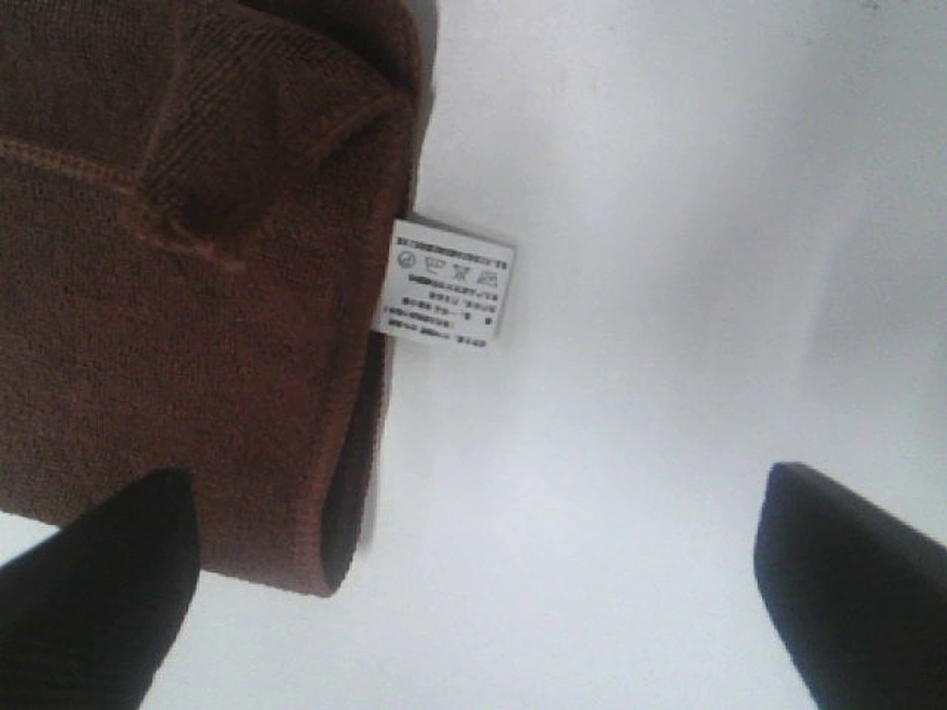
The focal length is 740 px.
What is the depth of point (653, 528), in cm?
18.3
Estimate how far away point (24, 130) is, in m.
0.16
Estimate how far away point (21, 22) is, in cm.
14.9
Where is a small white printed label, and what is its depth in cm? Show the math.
Position in the image: (447, 280)
Opposite edges: (387, 272), (505, 298)
Size in the image = √((505 − 387)² + (298 − 272)²) = 121 px
Physical size ≈ 2.6 cm
Depth = focal length × physical size / size in the image = 740 × 2.6 / 121 = 15.9 cm
